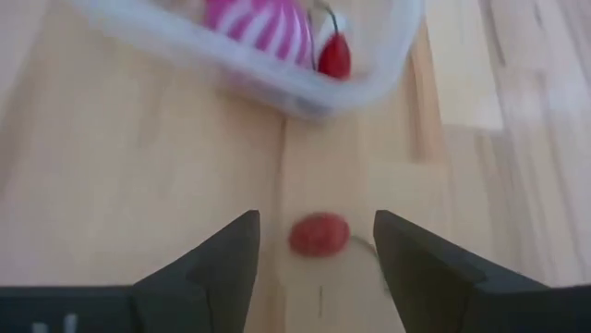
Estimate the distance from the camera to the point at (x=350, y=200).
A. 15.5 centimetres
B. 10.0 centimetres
A
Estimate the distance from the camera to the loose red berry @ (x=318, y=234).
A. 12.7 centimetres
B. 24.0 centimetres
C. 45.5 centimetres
A
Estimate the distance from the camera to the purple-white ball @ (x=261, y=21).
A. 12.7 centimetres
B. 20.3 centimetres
A
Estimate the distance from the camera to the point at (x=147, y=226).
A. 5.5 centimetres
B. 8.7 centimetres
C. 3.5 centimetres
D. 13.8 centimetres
D
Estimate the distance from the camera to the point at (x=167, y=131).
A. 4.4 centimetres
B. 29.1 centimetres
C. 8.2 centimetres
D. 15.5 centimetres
D
